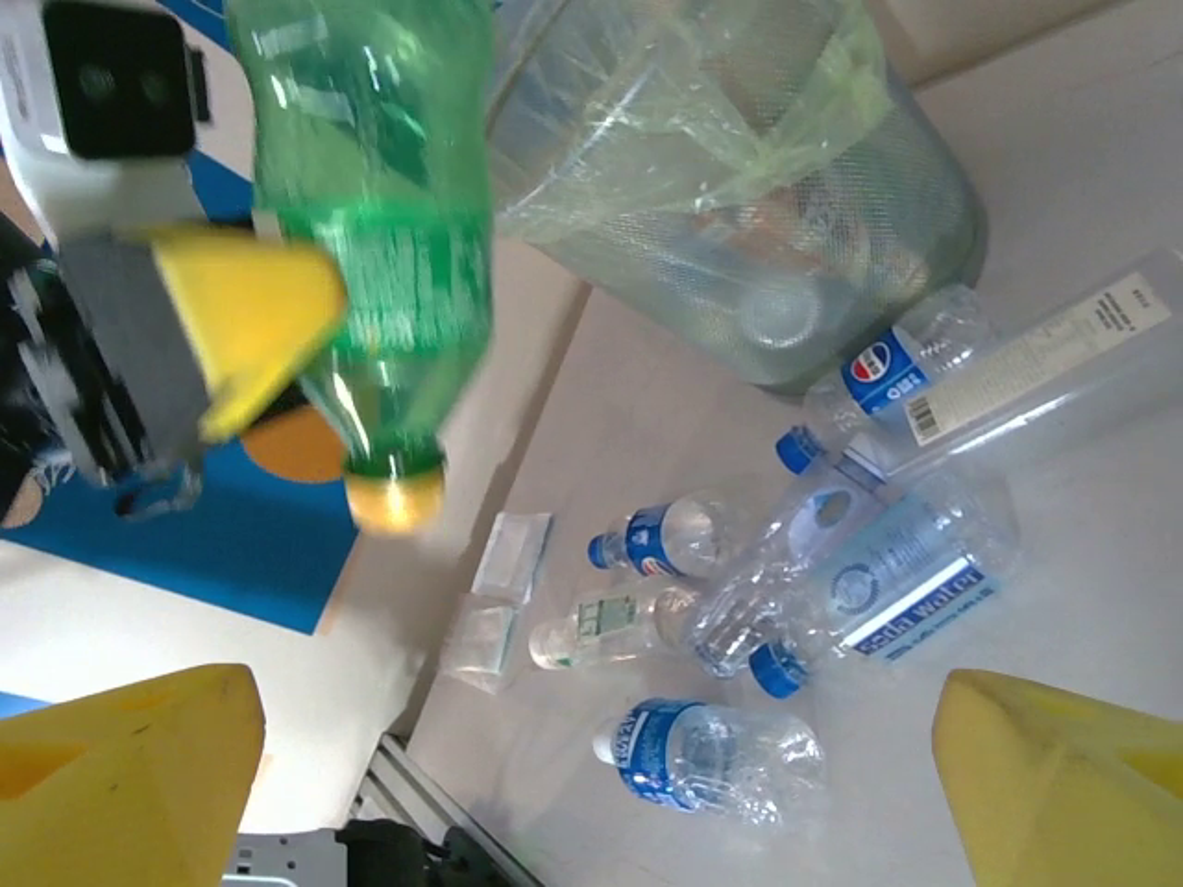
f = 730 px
<question>I'm wondering whether the Pocari Sweat bottle at (x=688, y=756) is less wide than 10 centimetres. (yes/no)</question>
<answer>yes</answer>
<question>For this photo, is the green bottle at (x=366, y=87) or the Pocari Sweat bottle at (x=688, y=756) closer to the camera?</question>
<answer>the green bottle</answer>
<question>open gripper how much for the blue label at (x=884, y=374)? (in cm) Roughly is fine. Spell it out.</question>
<answer>four centimetres</answer>
<question>how far apart the green bottle at (x=366, y=87) and the Pocari Sweat bottle at (x=688, y=756)
(in cm) Roughly is fine. Spell it out.</question>
<answer>thirty-nine centimetres</answer>
